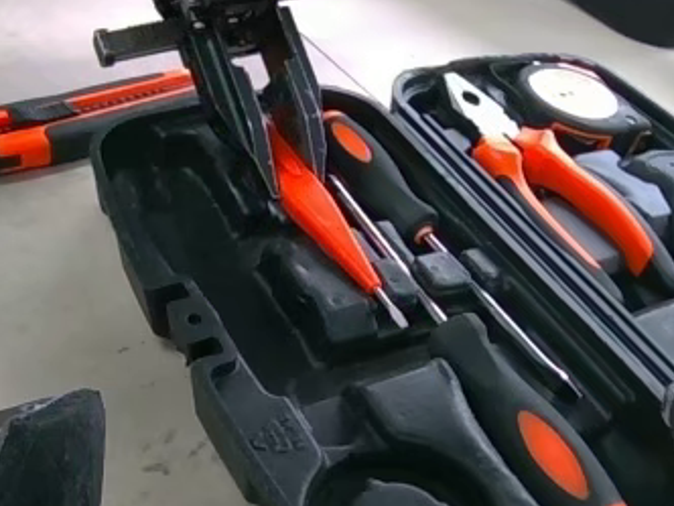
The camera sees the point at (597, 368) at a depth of two hundred seventy-nine millimetres.
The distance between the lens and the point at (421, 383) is two hundred sixty-one millimetres.
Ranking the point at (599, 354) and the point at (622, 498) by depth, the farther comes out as the point at (599, 354).
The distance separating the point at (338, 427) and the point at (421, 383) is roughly thirty-two millimetres.
